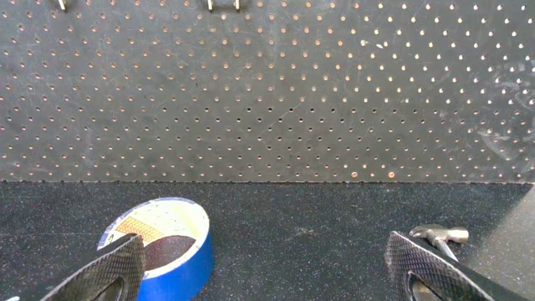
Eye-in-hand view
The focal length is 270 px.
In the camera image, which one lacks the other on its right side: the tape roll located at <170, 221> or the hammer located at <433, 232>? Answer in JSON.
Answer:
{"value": "the hammer"}
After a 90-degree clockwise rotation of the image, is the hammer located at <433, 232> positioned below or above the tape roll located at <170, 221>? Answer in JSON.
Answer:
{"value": "below"}
